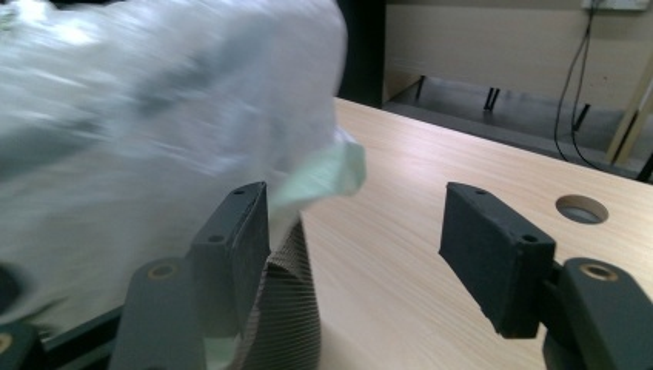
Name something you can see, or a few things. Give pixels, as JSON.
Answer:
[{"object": "blurred bag", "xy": [154, 116]}]

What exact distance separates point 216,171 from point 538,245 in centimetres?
10.2

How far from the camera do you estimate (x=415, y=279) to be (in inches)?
13.39

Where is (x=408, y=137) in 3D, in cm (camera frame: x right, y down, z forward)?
(13.6, -7.6, 54.9)

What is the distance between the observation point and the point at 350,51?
1551 millimetres

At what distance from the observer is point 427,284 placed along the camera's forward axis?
33.4cm

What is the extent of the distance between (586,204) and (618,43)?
1176 millimetres

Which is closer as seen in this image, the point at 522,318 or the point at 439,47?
the point at 522,318

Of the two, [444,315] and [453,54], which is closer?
[444,315]

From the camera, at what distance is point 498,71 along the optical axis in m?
1.53

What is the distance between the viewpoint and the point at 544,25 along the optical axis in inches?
51.47

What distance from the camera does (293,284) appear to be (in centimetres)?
22.4

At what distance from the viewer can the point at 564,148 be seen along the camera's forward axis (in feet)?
4.86

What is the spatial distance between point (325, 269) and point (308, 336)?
0.368ft

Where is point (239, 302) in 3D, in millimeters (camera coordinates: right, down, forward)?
(-19, 26, 73)

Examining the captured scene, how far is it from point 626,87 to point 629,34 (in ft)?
0.60

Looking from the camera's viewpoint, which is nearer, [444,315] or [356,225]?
[444,315]

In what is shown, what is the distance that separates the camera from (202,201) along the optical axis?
0.383 ft
